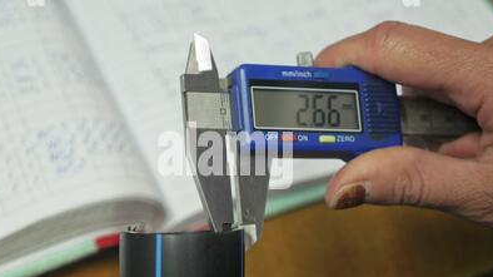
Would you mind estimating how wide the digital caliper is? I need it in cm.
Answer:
7.0
